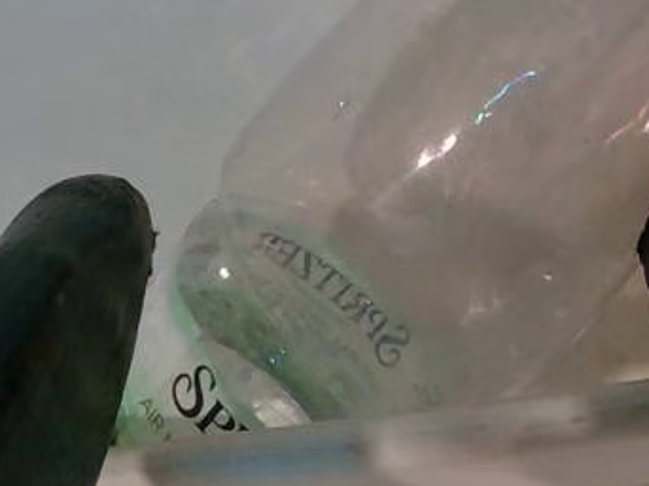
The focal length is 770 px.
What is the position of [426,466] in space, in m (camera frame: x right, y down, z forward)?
(0.013, 0.028, 0.098)

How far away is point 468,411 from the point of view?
0.327ft

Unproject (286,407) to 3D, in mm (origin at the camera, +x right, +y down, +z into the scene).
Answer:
(-6, 25, 118)

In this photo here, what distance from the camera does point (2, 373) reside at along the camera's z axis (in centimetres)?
6.4

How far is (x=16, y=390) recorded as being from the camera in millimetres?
65

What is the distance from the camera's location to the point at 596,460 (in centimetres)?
9.8

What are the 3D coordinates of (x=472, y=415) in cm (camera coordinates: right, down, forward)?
(1.9, 2.2, 9.9)

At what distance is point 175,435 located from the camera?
113 mm

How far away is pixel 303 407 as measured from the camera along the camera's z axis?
118 millimetres

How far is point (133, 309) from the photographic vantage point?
0.096 metres

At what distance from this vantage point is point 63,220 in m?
0.081

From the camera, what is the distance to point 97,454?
0.087m
